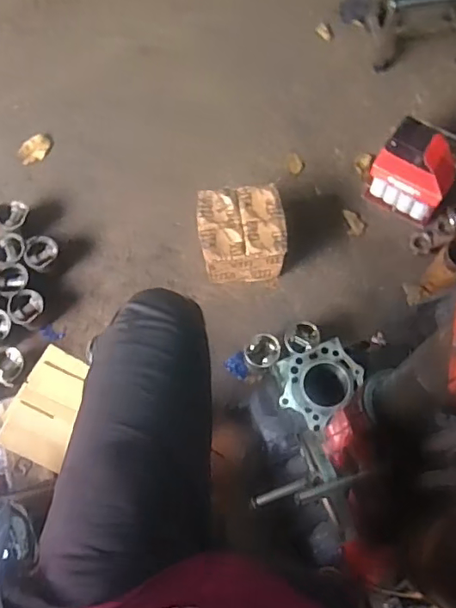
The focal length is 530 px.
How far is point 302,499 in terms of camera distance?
2.083ft

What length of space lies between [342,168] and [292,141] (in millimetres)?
177

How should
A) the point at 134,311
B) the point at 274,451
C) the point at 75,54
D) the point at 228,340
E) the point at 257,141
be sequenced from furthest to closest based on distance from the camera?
1. the point at 75,54
2. the point at 257,141
3. the point at 228,340
4. the point at 274,451
5. the point at 134,311

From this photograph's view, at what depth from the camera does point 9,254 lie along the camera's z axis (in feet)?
4.813

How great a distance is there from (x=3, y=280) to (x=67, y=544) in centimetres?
113.3

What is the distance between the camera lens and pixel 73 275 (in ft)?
4.902

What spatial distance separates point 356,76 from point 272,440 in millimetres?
1182

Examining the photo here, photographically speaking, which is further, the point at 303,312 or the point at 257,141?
the point at 257,141

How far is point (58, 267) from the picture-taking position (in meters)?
1.487

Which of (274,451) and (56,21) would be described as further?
(56,21)

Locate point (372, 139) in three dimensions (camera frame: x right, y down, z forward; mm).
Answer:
(431, -490, 1614)

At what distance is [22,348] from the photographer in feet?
4.657

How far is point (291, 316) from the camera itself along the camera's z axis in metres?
1.478

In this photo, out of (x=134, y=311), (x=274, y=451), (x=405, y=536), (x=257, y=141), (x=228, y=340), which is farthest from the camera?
(x=257, y=141)

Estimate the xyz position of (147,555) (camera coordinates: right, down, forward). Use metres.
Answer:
(-0.069, 0.217, 0.448)

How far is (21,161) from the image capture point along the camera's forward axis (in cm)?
163.8

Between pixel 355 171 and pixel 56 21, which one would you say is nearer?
pixel 355 171

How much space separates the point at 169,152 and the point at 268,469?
1.010 m

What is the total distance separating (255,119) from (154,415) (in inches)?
53.74

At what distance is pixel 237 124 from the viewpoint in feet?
5.547

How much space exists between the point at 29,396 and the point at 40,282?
1.172 feet

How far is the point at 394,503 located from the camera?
0.694m

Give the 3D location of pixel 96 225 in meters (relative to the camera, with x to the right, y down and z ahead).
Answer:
(-0.384, -0.227, 1.560)
